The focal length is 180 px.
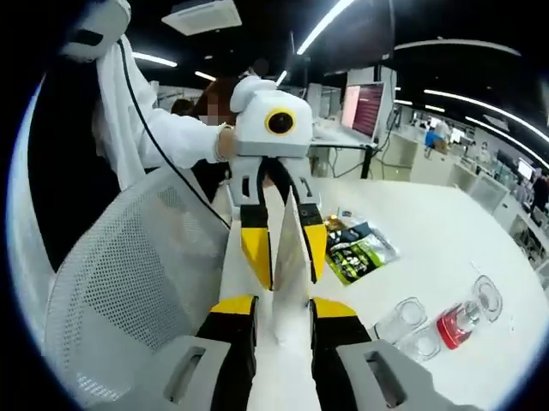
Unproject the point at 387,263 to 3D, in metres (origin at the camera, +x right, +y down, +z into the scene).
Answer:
(0.194, 0.093, 0.294)

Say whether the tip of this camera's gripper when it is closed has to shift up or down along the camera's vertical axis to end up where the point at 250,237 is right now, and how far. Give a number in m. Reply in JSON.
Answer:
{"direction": "up", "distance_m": 0.037}

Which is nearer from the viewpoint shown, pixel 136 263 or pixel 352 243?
pixel 136 263

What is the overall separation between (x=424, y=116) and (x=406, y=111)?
57.0 cm

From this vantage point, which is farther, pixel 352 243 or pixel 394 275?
pixel 352 243

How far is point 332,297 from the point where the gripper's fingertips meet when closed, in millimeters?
148

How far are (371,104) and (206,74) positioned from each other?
5025 mm

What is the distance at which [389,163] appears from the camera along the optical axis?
3144 millimetres

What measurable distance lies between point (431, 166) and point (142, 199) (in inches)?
116.65

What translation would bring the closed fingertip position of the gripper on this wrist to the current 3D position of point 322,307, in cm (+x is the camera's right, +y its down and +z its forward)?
(1.0, -0.2, -3.6)

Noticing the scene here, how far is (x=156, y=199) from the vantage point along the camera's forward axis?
8.35 inches

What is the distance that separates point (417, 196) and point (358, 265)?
1.530ft

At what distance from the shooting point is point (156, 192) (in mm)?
215

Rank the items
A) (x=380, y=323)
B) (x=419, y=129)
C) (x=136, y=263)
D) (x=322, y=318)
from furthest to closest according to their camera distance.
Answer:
(x=419, y=129), (x=136, y=263), (x=380, y=323), (x=322, y=318)

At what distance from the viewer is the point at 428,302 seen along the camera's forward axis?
0.695ft

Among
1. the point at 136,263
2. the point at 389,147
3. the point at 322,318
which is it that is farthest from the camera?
the point at 389,147

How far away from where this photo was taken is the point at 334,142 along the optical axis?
57.0 centimetres

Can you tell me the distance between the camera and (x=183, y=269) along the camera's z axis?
0.731 ft

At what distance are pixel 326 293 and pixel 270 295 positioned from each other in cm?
8.3

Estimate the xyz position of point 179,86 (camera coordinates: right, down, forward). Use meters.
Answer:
(-2.839, -3.484, 3.405)

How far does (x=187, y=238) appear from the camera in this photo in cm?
25.3

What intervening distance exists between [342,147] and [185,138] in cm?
49.4

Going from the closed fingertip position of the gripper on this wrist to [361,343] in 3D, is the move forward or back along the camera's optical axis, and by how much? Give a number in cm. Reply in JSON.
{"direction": "back", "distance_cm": 7.3}

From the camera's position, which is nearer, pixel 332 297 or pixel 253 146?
pixel 253 146

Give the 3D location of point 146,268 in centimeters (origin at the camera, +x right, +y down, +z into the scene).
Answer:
(-16.6, 6.6, 16.5)

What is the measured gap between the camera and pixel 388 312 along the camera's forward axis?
0.21 metres

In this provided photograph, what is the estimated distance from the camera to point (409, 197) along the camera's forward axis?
527 millimetres
